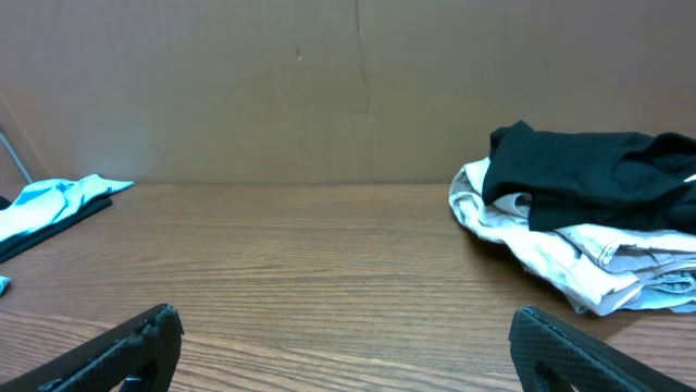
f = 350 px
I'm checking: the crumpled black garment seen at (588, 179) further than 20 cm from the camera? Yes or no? Yes
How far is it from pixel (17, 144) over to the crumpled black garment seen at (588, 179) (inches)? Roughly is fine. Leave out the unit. 44
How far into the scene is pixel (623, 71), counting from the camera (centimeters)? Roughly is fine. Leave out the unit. 48
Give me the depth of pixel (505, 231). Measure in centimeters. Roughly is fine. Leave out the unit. 35
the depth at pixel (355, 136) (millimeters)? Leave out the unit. 611
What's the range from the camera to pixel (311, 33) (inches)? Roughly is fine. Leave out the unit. 21
